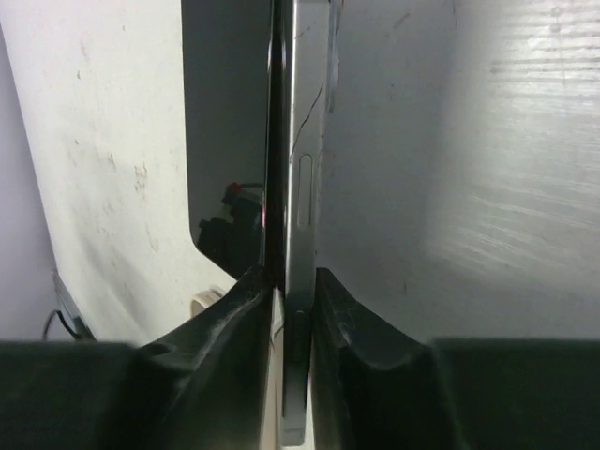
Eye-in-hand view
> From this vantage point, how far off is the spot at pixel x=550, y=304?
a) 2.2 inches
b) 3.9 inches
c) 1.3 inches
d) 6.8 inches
b
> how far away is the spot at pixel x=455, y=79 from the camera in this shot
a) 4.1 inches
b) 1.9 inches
a
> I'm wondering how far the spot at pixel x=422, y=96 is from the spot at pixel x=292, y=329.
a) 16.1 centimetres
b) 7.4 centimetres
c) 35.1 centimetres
b
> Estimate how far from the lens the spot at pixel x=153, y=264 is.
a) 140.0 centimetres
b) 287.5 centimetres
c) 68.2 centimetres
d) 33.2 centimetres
d
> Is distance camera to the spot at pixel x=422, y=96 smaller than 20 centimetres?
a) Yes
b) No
a
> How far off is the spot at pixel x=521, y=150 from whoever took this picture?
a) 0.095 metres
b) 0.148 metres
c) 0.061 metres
a
